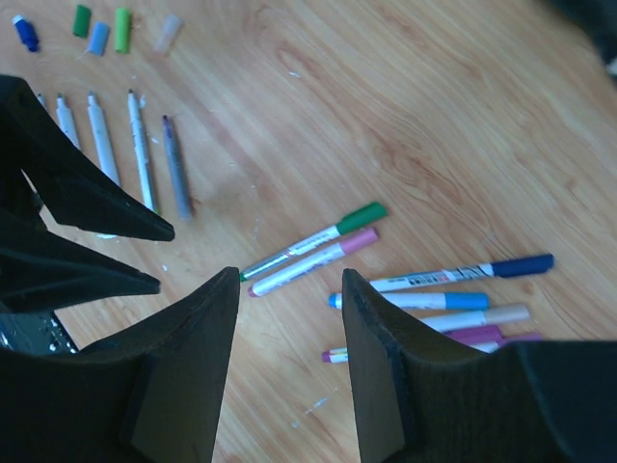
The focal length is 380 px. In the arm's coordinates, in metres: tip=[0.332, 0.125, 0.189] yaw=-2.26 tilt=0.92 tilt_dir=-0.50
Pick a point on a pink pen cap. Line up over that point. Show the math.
Pink pen cap: pixel (364, 236)
Going straight down, the gripper lands at: (346, 259)
Offset right in the picture: about 0.016 m
Offset up in the picture: about 0.018 m
Picture right, in the arm's axes = (cos(yaw), sin(yaw)) = (cos(-2.26), sin(-2.26)) = (-0.636, -0.772)
Picture up, in the arm's axes = (-sin(yaw), cos(yaw)) = (0.772, -0.636)
Move = offset right * picture right + offset up * picture up = 0.016 * (-0.636, -0.772) + 0.018 * (0.772, -0.636) = (0.004, -0.024) m
Target = tip + move = (0.332, 0.125) + (0.004, -0.024) = (0.336, 0.101) m
Length of the move = sqrt(0.004^2 + (-0.024)^2) = 0.024 m
Lined up already (within 0.02 m)? 0.024 >= 0.02, so no
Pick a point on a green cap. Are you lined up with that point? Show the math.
Green cap: pixel (371, 212)
Going straight down, the gripper lands at: (346, 259)
Offset right in the picture: about 0.021 m
Offset up in the picture: about 0.038 m
Picture right, in the arm's axes = (cos(yaw), sin(yaw)) = (cos(-2.26), sin(-2.26)) = (-0.636, -0.772)
Picture up, in the arm's axes = (-sin(yaw), cos(yaw)) = (0.772, -0.636)
Move = offset right * picture right + offset up * picture up = 0.021 * (-0.636, -0.772) + 0.038 * (0.772, -0.636) = (0.016, -0.040) m
Target = tip + move = (0.332, 0.125) + (0.016, -0.040) = (0.348, 0.085) m
Length of the move = sqrt(0.016^2 + (-0.040)^2) = 0.043 m
Lined up (within 0.02 m)? 0.043 >= 0.02, so no
